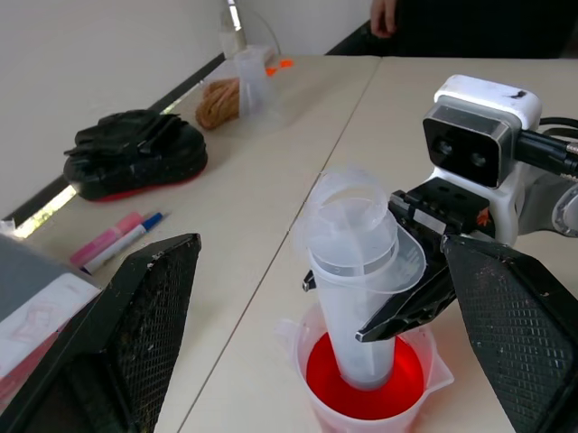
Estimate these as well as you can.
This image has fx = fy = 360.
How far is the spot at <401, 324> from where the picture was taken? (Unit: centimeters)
I'd estimate 16.0 cm.

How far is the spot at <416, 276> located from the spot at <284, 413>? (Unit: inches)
Close to 8.4 in.

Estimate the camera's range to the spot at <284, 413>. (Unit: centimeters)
Close to 30.0 cm.

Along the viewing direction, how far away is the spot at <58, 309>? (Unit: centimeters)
Depth: 34.6 cm.

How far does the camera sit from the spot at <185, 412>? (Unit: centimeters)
Its depth is about 31.4 cm.

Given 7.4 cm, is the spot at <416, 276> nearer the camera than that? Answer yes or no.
No

